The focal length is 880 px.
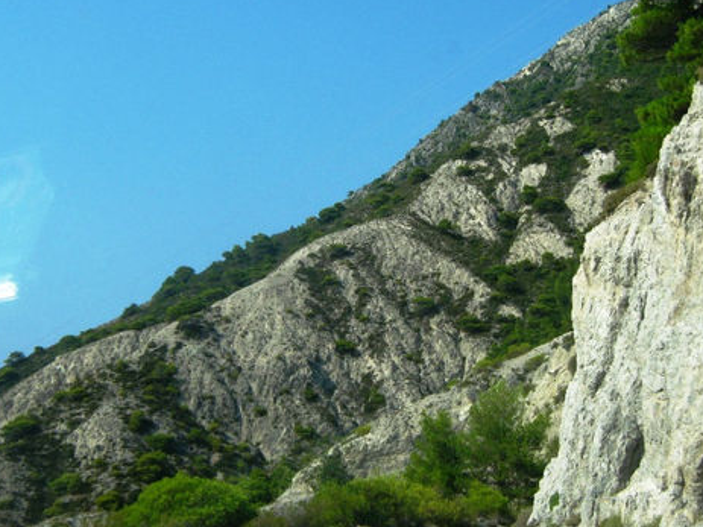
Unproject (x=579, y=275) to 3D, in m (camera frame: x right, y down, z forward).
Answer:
(5.72, 0.31, 22.21)

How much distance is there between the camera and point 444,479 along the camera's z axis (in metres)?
49.7

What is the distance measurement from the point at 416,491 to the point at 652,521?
29780mm

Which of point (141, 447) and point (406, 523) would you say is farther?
point (141, 447)

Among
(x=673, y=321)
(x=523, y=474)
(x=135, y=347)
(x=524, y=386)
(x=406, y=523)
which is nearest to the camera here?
(x=673, y=321)

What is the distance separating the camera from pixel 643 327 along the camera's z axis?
1614 centimetres

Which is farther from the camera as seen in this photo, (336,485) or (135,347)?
(135,347)

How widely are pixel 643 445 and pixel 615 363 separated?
104 inches

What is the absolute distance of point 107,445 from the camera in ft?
212

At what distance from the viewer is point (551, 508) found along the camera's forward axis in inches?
728

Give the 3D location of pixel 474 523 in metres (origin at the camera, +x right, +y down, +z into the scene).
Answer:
(6.04, 12.76, 43.46)

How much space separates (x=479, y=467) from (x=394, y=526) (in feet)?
38.4

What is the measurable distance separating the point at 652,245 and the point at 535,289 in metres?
62.5

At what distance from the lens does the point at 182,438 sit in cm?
6747

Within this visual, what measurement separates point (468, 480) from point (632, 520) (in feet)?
123

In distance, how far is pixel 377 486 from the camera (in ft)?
130

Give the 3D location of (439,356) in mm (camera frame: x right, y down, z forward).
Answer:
(7519, 7920, 75507)

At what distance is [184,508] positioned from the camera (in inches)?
1239

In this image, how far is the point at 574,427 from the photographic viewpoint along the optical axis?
18491 millimetres

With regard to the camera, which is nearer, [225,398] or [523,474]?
[523,474]

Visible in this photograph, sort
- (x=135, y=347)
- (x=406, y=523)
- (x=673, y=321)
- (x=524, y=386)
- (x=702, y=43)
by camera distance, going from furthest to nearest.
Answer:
(x=135, y=347), (x=524, y=386), (x=406, y=523), (x=702, y=43), (x=673, y=321)

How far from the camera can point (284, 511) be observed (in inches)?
1314

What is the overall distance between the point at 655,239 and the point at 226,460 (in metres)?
53.8
